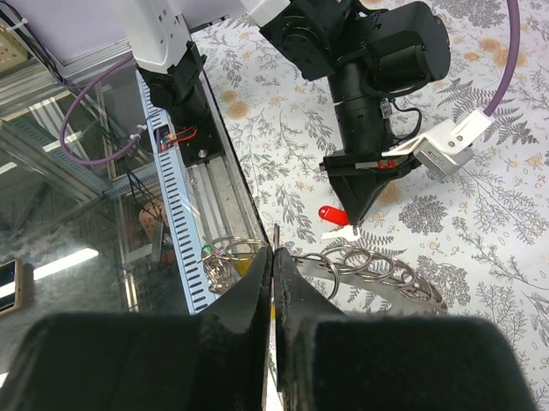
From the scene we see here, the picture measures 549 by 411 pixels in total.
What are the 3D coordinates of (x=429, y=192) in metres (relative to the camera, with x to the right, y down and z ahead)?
(0.214, -0.017, 0.470)

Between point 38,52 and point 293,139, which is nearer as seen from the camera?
point 293,139

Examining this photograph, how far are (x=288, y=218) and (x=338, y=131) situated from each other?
16.5cm

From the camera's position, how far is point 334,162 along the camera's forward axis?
391 millimetres

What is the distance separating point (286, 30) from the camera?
313 millimetres

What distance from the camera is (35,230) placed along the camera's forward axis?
0.569m

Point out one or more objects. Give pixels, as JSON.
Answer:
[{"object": "keyring", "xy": [378, 264]}]

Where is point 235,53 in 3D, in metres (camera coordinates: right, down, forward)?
(-0.076, -0.295, 0.665)

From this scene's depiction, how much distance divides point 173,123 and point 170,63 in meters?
0.153

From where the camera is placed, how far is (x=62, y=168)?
621 millimetres

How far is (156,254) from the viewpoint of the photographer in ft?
1.664

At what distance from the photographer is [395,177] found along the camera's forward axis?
14.20 inches

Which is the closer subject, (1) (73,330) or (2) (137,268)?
(1) (73,330)

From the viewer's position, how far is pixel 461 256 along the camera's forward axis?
1.398 feet

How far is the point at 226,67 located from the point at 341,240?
0.406 m

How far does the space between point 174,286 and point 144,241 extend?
0.091m

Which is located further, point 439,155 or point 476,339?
point 439,155

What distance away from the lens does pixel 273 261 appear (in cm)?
12.6
